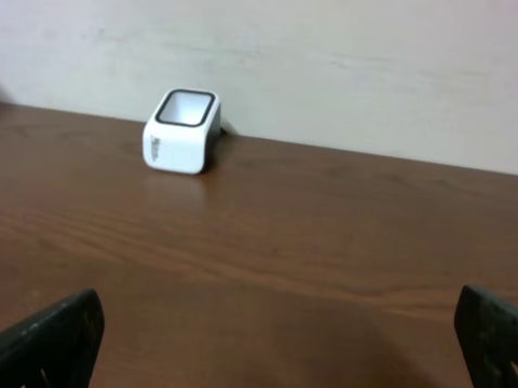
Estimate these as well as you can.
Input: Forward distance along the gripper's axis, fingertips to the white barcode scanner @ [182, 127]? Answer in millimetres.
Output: 383 mm.
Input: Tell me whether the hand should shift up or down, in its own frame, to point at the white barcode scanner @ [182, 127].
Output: Down.
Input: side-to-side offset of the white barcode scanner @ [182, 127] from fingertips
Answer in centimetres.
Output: 12.3 cm to the left.
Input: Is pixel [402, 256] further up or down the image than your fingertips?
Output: Up.
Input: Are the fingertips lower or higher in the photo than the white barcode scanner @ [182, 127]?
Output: Lower.
